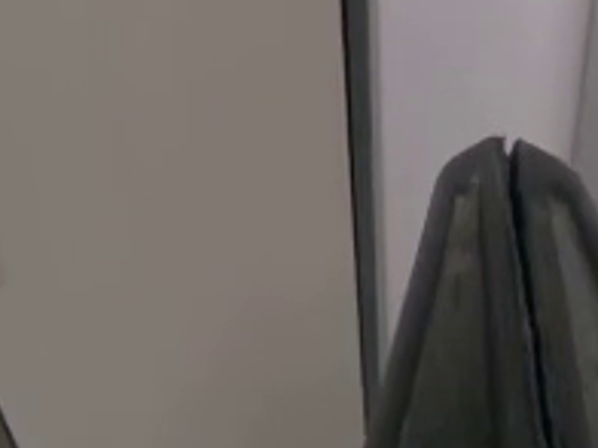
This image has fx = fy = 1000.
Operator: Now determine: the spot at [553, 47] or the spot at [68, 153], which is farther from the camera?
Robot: The spot at [553, 47]
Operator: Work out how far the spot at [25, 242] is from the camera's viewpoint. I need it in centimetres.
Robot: Around 57.8 centimetres
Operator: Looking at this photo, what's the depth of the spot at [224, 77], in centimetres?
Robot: Around 49.5 centimetres
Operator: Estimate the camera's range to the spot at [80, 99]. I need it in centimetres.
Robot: Around 50.9 centimetres
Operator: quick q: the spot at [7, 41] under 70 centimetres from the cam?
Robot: Yep
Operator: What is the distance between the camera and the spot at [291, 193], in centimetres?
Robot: Around 54.2 centimetres
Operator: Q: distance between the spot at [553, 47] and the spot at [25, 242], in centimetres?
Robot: Around 43.7 centimetres
